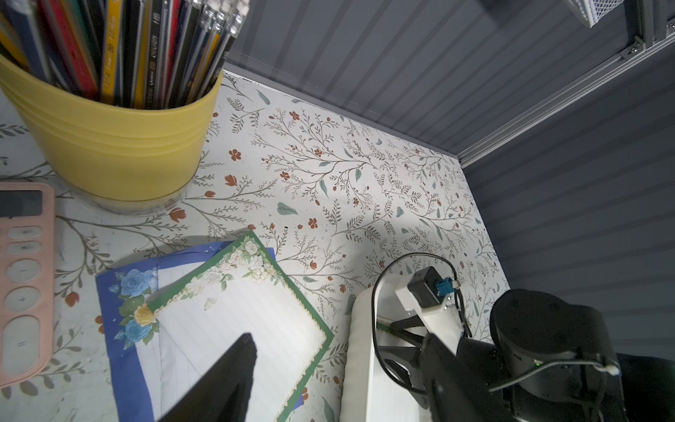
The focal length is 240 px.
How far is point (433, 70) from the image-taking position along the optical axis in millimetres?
501

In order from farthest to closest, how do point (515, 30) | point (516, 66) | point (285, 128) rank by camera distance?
point (516, 66) > point (515, 30) > point (285, 128)

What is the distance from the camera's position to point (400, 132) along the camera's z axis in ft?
2.205

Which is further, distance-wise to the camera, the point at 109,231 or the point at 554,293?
the point at 554,293

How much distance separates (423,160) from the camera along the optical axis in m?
0.641

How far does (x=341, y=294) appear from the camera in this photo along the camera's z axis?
341 millimetres

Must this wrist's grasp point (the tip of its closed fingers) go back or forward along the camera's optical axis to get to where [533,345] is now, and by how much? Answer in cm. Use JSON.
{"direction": "forward", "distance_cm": 8.2}

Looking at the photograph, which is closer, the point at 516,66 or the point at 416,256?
the point at 416,256

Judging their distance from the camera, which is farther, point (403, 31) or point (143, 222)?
point (403, 31)

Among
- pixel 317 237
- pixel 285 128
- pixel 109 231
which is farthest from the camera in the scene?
pixel 285 128

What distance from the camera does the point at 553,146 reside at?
66.0 centimetres

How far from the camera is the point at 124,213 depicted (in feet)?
0.738

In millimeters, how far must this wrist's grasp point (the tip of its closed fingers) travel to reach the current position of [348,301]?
258

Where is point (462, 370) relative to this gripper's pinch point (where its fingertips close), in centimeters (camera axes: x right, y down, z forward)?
(3.9, -0.4, -2.2)

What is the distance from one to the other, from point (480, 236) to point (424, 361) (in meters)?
0.684

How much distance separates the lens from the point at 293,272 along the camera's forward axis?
0.312 meters

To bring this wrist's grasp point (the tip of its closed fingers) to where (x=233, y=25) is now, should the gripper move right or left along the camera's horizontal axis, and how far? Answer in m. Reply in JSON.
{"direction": "left", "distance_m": 0.065}

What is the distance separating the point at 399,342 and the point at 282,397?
0.558 ft

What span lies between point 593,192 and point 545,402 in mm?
654

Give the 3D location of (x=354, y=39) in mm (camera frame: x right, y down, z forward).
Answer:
(30, -280, 414)

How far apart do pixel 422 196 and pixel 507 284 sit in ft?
1.171

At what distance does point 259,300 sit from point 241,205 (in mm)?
113

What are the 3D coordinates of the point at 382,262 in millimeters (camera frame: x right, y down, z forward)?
(78, 84, 410)

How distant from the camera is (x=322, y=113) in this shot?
0.468m

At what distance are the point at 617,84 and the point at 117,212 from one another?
991mm

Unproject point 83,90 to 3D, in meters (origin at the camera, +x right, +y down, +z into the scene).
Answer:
(-0.162, -0.072, 0.151)

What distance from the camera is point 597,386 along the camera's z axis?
164 millimetres
